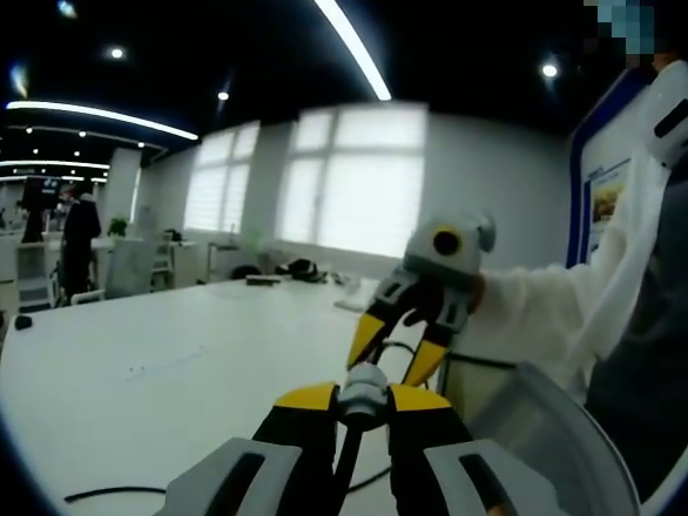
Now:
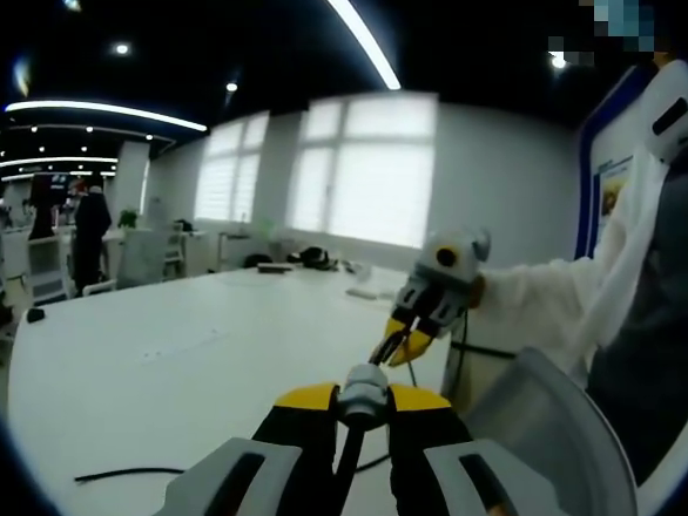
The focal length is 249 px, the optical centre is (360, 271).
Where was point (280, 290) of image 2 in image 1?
[268, 302]
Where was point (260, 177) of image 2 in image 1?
[249, 188]
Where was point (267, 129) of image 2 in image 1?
[257, 139]
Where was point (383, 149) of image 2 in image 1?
[373, 160]
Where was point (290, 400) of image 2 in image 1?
on the gripper
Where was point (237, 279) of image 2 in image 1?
[226, 291]
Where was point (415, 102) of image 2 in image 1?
[405, 112]
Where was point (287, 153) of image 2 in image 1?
[276, 163]
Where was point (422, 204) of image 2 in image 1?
[411, 215]
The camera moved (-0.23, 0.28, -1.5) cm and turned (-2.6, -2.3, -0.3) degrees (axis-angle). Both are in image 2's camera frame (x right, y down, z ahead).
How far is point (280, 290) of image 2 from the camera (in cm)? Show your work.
Same point in image 1: (268, 302)
Lens distortion: small
Without the rotation = (268, 302) rotated by (2.6, 2.3, 0.3) degrees = (279, 290)
Disparity in x = 279 - 280 = -1 px, too small to triangulate
Depth by eye ≈ 110.5 cm
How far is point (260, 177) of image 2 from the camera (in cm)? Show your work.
Same point in image 1: (249, 188)
Lens distortion: too large to triangulate
Depth by eye ≈ 296.0 cm
